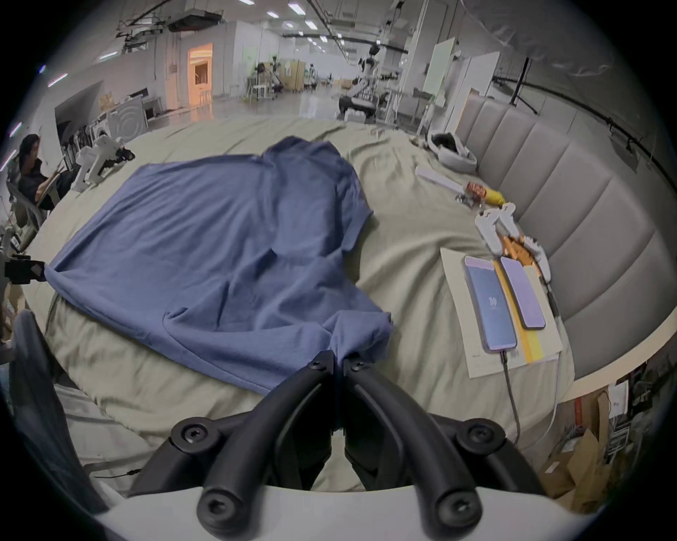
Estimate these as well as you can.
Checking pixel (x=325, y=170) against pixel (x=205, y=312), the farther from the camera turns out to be pixel (x=325, y=170).
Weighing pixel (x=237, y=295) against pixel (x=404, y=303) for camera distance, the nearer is pixel (x=237, y=295).
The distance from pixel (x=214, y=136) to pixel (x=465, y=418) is 0.948 m.
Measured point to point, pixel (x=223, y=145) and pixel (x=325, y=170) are 0.376 m apart.
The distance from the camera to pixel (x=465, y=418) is 0.161 m.
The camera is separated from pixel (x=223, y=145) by 0.457 m.
